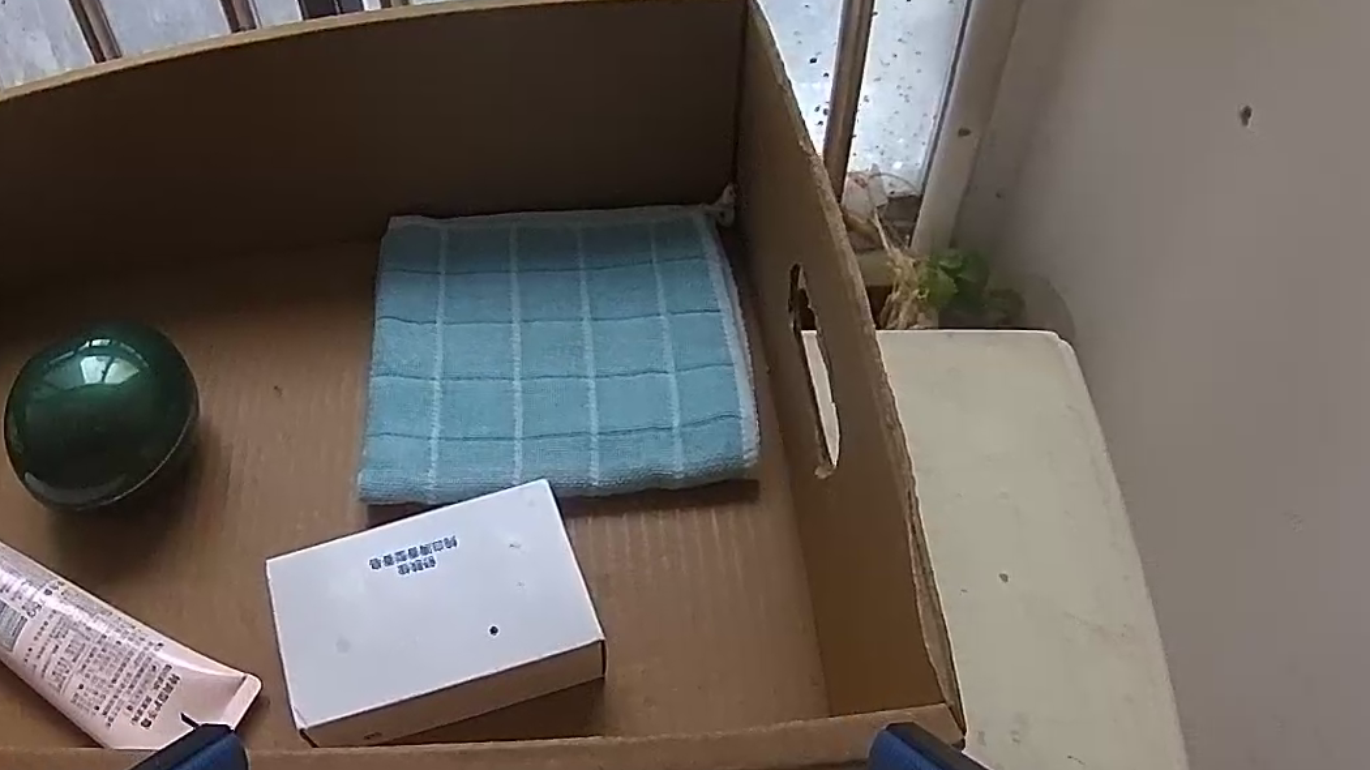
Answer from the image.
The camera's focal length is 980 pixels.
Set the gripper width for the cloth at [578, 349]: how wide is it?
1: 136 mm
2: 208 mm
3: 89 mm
1: 136 mm
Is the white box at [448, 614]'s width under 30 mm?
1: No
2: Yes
1: No
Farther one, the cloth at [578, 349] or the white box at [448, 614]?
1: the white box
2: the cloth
2: the cloth
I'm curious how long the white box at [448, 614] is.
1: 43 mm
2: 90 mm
2: 90 mm
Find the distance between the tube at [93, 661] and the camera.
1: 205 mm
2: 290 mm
2: 290 mm
